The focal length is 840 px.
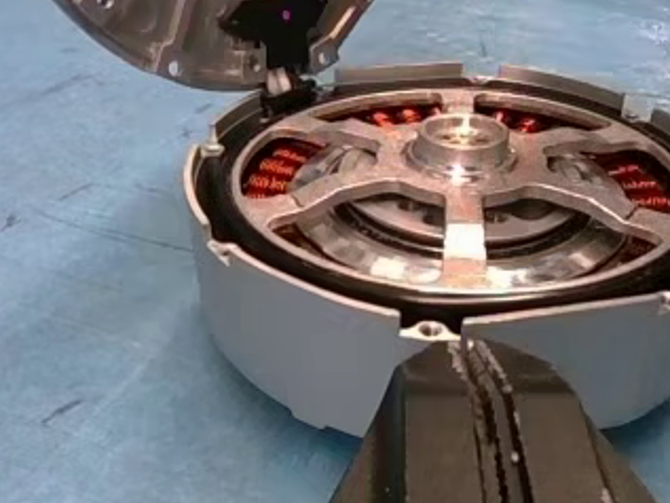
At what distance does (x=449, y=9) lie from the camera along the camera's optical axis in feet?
1.062

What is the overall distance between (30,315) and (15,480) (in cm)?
4.2

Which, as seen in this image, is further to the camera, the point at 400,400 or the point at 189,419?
the point at 189,419

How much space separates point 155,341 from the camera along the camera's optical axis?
15.8 centimetres

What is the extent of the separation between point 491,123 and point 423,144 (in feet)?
0.048

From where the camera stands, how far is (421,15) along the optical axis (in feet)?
1.038

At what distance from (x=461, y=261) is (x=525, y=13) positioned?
0.223 metres

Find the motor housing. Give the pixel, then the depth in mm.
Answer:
[332, 351], 117 mm

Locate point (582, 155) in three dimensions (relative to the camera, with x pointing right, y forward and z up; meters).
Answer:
(0.048, 0.159, 0.018)

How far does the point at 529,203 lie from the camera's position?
0.144 m

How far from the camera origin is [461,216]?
135 mm

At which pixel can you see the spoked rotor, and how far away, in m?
(461,142), 0.145 m

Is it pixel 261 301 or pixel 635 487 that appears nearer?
pixel 635 487

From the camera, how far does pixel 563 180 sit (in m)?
0.143

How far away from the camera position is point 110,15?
5.78 inches

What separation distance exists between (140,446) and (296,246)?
41 millimetres

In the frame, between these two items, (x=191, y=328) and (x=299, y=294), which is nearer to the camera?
(x=299, y=294)

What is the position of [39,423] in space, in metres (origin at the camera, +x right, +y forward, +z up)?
(-0.049, 0.140, -0.029)

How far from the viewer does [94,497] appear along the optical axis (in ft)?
0.416
